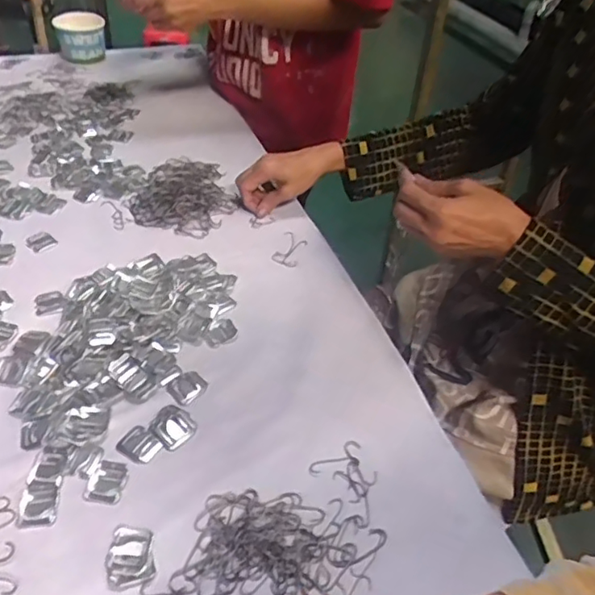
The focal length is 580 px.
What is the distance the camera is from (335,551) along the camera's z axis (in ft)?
1.522

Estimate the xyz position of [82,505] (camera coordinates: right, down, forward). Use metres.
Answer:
(-0.179, 0.172, 0.479)

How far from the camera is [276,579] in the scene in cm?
44.5

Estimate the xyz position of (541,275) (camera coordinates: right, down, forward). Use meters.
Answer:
(0.224, -0.020, 0.530)

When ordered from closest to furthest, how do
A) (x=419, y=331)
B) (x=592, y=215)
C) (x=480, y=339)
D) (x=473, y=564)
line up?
(x=473, y=564)
(x=592, y=215)
(x=480, y=339)
(x=419, y=331)

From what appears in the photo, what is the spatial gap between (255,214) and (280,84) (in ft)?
0.986

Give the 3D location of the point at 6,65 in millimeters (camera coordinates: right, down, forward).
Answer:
(-556, -443, 1104)

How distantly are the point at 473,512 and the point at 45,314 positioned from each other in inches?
18.93

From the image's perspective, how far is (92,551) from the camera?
45.0 centimetres

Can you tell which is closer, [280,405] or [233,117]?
[280,405]

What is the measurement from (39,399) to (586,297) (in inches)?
20.25

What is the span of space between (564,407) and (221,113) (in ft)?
2.341

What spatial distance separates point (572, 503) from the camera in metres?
0.688

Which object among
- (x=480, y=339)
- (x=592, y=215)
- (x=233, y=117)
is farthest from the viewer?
(x=233, y=117)

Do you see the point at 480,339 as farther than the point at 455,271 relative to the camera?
No

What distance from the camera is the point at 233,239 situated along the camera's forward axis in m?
0.749

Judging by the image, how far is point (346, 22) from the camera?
873mm

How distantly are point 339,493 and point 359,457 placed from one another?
0.127ft

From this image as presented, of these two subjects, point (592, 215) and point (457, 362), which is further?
point (457, 362)

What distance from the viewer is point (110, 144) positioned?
0.907 m

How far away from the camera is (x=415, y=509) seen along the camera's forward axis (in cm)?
50.0

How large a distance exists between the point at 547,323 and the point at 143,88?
2.701 ft

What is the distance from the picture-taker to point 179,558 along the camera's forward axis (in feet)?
1.490
